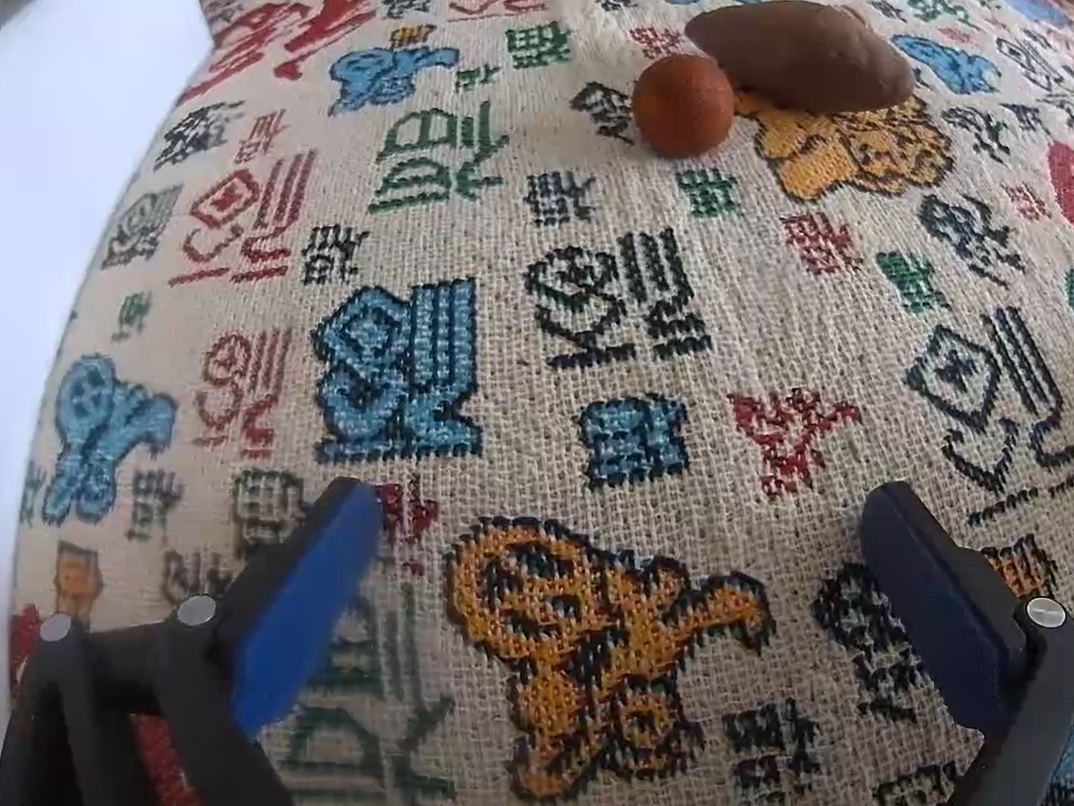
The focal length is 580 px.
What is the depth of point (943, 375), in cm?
12.9
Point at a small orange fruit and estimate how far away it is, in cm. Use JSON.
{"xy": [683, 97], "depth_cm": 15.9}
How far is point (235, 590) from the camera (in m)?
0.067
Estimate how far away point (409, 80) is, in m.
0.212
